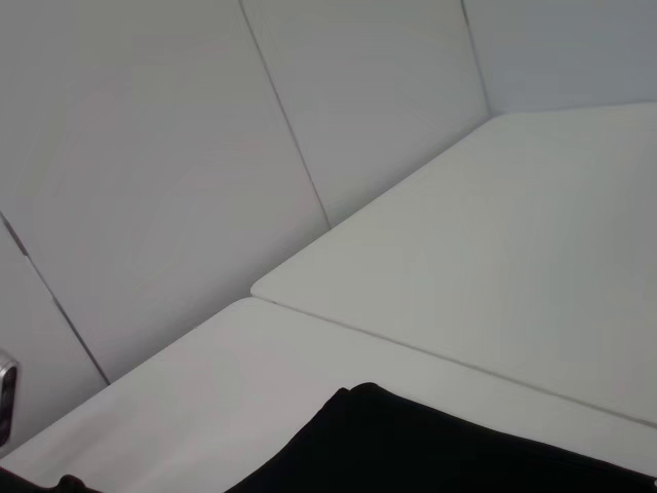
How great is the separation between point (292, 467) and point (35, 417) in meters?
0.413

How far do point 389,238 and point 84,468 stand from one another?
0.444 metres

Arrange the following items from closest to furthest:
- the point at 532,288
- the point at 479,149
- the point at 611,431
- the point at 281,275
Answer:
the point at 611,431, the point at 532,288, the point at 281,275, the point at 479,149

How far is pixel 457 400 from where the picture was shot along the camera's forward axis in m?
0.498

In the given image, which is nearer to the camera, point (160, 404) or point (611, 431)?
point (611, 431)

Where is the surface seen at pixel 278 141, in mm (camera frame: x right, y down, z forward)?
(-80, -153, 889)

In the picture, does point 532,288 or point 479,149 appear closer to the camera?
point 532,288

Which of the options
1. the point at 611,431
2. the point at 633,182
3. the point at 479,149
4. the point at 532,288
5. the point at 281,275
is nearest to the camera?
the point at 611,431

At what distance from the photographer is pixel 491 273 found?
2.135 ft

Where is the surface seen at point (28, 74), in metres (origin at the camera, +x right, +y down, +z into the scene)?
(-0.338, -0.192, 0.693)

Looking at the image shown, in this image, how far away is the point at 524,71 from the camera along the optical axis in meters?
1.021

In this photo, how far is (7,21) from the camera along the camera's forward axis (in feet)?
2.202

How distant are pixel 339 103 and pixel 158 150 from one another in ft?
0.947

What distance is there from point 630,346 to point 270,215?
21.37 inches

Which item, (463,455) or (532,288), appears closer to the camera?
(463,455)

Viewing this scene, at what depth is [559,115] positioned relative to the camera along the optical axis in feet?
3.296

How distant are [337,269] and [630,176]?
1.199ft

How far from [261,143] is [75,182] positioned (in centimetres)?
25.2

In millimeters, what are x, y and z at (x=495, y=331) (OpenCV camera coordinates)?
(144, 74, 560)

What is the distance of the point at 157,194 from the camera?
799mm

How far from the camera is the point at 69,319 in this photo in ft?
2.491

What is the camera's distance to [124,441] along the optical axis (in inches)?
24.79

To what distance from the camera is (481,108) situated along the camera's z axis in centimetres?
110.8
